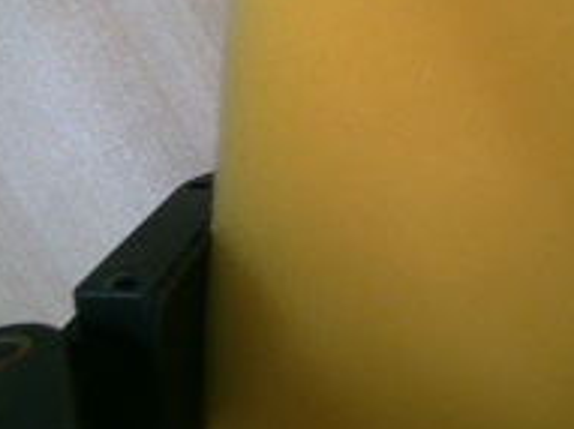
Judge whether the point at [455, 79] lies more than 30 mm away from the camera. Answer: yep
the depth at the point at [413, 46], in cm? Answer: 6.9 cm
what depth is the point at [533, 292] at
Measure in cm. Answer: 6.9 cm
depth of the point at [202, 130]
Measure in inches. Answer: 4.4 in
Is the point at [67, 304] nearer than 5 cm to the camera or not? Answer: nope
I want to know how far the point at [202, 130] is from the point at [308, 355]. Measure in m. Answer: 0.049 m
